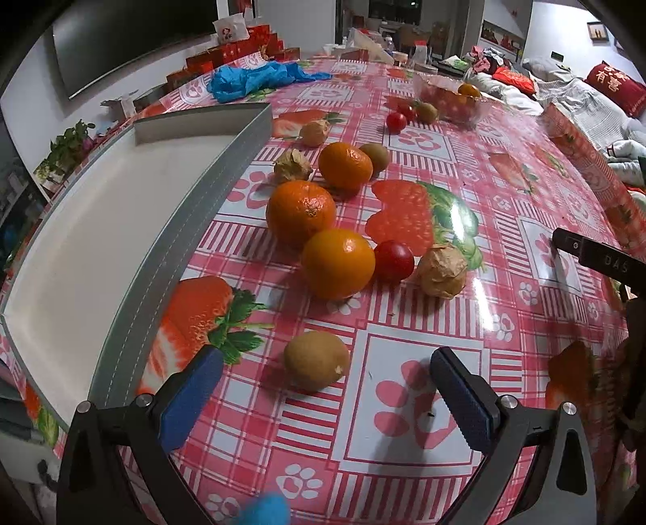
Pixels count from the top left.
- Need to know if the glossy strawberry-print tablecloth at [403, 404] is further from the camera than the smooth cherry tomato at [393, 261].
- no
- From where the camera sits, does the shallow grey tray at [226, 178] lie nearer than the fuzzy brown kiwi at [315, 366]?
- no
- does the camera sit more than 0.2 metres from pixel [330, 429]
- no
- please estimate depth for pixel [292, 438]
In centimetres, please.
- approx. 9.3 centimetres
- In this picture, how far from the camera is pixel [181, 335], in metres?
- approx. 0.117 metres
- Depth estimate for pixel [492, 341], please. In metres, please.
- approx. 0.114 metres
